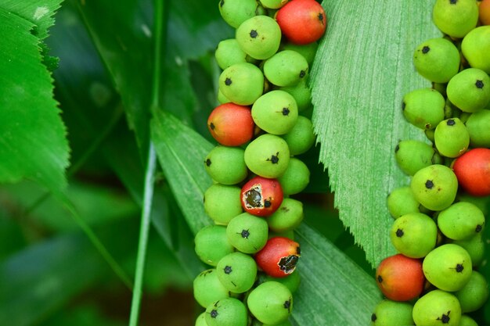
What is the distance between the camera and the ripe red fruit @ (400,277), in inches? Format: JSON
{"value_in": 11.8}
Please tell me the depth of the unripe green fruit @ (448,267) as seen from the camera. Answer in inches. Format: JSON
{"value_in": 11.5}
Tell me how far it is between the unripe green fruit @ (448,267) and the ripe red fruit @ (400,277). Answer in inches. Format: JSON
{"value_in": 0.6}
Can you measure the spot at (340,73) to the spot at (393,121), in inches? Format: JSON
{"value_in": 0.9}
